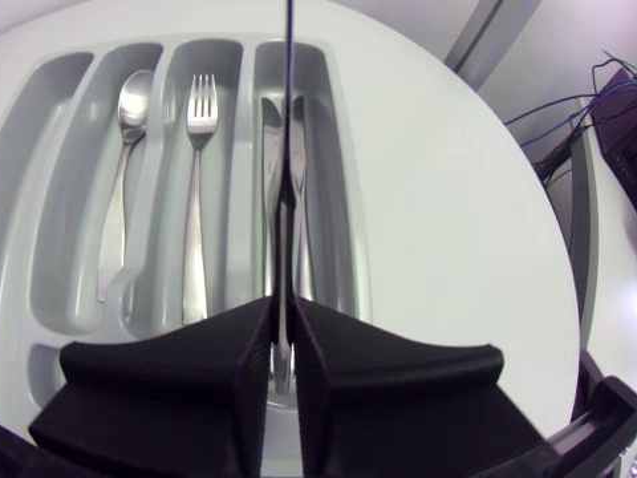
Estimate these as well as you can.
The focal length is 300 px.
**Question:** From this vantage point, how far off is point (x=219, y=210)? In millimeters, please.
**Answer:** 199 mm

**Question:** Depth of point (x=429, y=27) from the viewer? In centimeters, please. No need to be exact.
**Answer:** 50 cm

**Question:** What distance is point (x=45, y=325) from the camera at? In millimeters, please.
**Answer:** 109 mm

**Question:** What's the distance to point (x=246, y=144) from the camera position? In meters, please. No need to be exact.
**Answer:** 0.20 m

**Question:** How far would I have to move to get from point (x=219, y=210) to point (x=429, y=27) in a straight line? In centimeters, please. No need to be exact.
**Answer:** 62 cm

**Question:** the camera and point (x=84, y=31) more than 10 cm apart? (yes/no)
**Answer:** Yes

